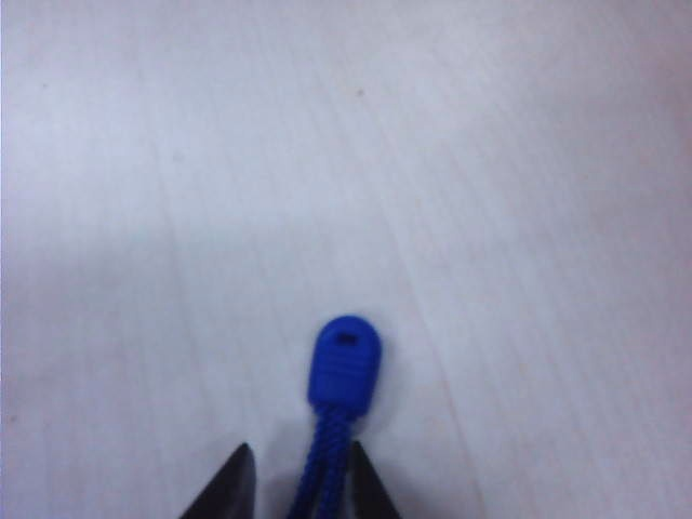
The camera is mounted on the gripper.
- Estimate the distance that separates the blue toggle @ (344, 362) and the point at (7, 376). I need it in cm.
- Looks like 8.5 cm.
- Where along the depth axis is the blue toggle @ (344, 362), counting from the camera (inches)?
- Maybe 4.1 in.
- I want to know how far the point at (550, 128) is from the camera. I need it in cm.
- 11.4 cm.
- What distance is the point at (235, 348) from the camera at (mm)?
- Maybe 113 mm.
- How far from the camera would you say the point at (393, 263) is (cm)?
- I'd estimate 11.2 cm.
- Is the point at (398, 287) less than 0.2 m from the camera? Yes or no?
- yes
